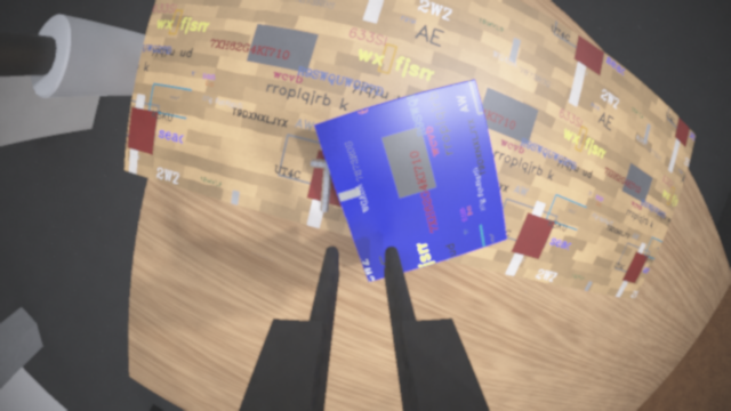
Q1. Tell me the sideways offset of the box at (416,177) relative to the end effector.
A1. Right 3.3 centimetres

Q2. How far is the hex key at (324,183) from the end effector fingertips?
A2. 7.5 centimetres

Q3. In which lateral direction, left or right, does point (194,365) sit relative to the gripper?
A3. Left

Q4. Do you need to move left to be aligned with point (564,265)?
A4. Nope

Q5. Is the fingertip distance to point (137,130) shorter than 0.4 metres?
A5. Yep

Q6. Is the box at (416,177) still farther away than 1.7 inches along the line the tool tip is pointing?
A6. Nope

